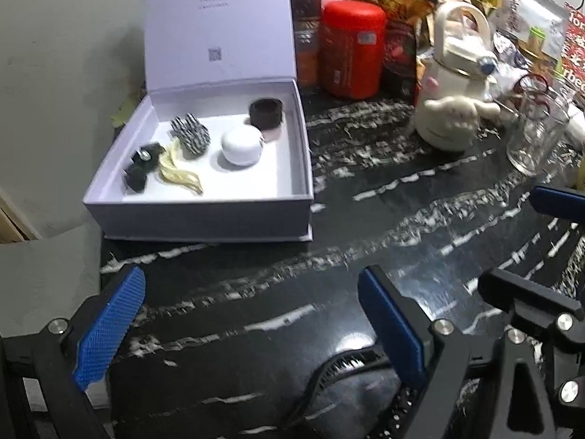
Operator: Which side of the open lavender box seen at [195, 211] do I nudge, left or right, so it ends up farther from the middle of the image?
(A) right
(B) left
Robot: A
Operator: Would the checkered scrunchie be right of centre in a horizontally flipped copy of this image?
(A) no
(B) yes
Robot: B
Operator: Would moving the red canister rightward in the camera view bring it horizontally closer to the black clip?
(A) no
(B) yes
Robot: A
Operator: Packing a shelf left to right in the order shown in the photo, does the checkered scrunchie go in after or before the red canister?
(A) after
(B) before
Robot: B
